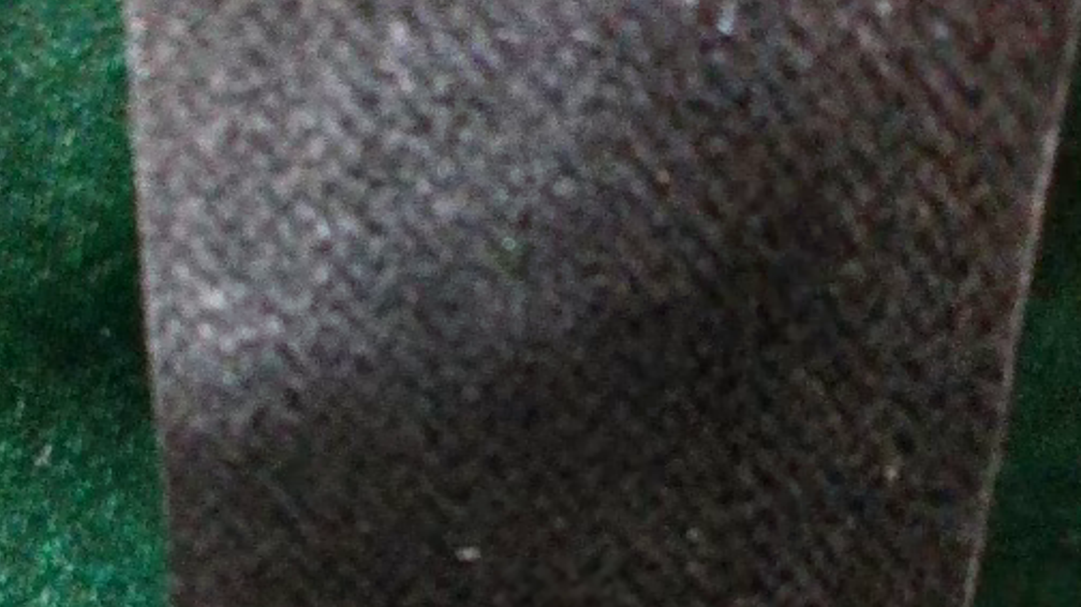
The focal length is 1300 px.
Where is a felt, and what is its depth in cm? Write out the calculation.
Location: (580, 406)
Endpoints: (153, 386), (1011, 386)
Apparent span = 1011 − 153 = 858 px
True span ≈ 5.4 cm
Depth = focal length × true span ÷ apparent span = 1300 × 5.4 ÷ 858 = 8.2 cm
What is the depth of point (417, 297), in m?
0.082
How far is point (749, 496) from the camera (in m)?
0.085
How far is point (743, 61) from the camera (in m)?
0.077
